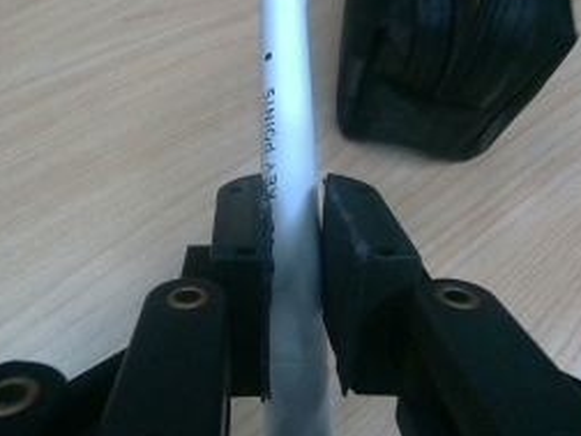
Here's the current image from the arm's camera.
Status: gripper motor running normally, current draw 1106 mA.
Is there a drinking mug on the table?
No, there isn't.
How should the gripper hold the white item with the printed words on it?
Gently, without squeezing too hard.
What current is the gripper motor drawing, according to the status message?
1106 mA
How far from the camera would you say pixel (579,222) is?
Somewhere near 183mm.
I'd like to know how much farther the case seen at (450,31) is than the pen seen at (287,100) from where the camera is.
Roughly 25mm farther from the camera.
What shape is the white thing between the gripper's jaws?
It is long and thin, like a rod.
